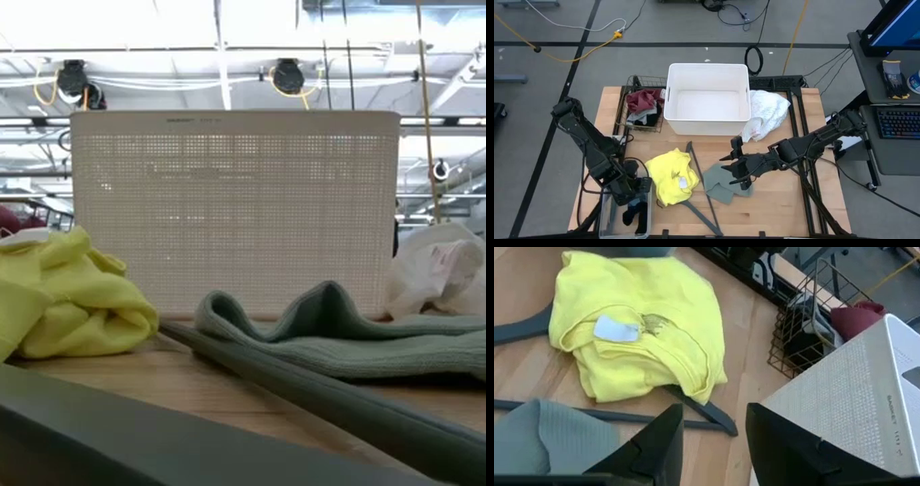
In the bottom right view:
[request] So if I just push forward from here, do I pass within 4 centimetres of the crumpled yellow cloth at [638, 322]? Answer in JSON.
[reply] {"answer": false}
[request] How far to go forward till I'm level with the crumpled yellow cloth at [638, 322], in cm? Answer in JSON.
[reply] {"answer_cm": 26.5}
